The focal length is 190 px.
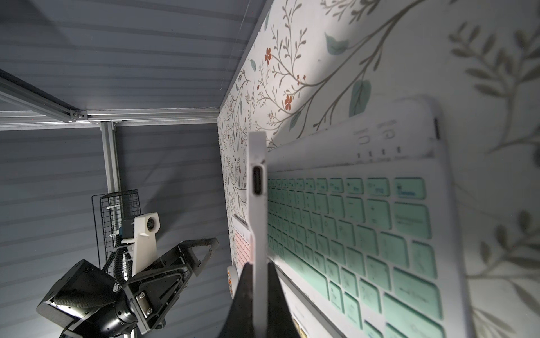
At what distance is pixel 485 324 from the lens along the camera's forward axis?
0.07 meters

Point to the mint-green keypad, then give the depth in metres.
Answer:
[350, 228], 0.124 metres

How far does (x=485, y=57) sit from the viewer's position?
0.06 metres

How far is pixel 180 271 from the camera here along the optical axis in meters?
0.27

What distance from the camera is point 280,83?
20.5 cm

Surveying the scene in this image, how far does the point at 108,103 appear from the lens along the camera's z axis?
0.56 metres

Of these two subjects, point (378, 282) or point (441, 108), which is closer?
point (441, 108)

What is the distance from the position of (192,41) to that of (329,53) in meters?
0.28

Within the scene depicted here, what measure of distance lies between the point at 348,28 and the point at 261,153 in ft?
0.34

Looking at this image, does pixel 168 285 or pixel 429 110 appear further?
pixel 168 285

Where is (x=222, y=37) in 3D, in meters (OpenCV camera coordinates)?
(-0.066, -0.204, 0.324)

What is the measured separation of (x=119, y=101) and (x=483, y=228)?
0.72 meters

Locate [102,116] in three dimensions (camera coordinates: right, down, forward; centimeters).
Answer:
(-51.4, -15.0, 61.3)

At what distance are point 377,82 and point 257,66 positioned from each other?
0.624 ft

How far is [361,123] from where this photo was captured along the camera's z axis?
0.11 meters

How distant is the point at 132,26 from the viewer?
27.7cm

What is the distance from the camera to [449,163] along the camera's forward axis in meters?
0.08

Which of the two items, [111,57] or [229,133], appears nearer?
[111,57]
